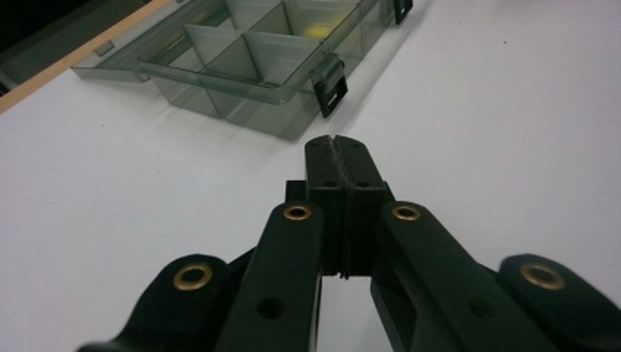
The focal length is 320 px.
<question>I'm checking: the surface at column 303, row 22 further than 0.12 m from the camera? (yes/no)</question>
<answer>Yes.</answer>
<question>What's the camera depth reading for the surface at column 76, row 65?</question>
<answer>Roughly 0.322 m.</answer>
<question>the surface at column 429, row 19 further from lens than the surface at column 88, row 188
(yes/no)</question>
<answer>Yes.</answer>
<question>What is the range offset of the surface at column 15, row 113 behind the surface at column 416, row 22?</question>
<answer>Roughly 0.040 m.</answer>
